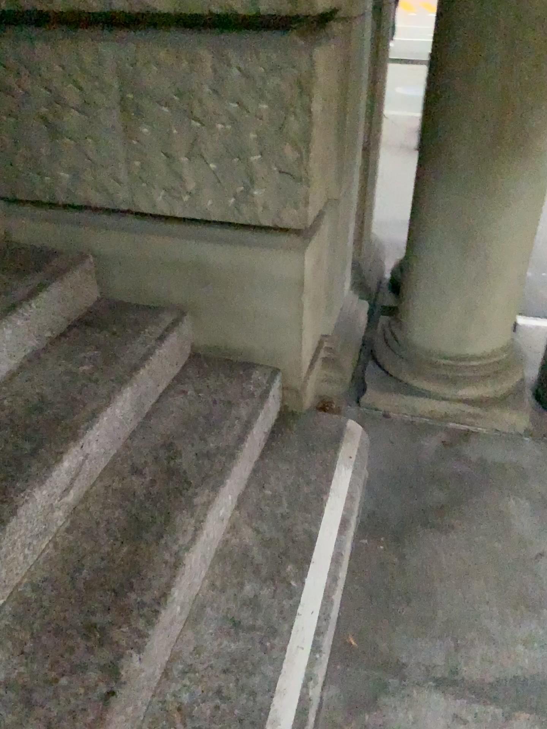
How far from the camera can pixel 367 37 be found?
2260 millimetres

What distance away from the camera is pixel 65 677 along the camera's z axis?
42.6 inches

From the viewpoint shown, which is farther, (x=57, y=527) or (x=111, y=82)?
(x=111, y=82)

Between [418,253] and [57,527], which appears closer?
[57,527]

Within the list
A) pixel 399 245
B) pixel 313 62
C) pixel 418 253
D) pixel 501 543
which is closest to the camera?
pixel 313 62

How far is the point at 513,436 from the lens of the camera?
211cm

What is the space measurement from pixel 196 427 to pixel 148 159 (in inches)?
29.8

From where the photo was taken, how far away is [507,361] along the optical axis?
2148mm

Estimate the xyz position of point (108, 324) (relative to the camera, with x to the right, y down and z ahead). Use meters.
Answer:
(-0.50, -0.10, 1.83)

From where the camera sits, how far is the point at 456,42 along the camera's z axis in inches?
65.6

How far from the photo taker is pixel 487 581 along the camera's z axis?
63.3 inches

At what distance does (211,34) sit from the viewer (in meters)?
1.51

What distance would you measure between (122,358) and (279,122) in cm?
76

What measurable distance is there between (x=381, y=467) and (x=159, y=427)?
2.52ft

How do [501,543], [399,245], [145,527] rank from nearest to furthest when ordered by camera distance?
[145,527]
[501,543]
[399,245]

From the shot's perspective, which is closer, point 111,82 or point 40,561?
point 40,561

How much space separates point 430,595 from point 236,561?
0.52m

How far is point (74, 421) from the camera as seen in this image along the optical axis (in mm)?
1426

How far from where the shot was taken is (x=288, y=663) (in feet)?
4.16

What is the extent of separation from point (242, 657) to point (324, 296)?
4.05 ft

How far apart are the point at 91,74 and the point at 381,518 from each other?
4.87 feet

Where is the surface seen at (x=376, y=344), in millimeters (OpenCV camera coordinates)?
(395, -46, 2297)

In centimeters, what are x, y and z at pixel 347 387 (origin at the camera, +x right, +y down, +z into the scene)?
(29, 12, 235)
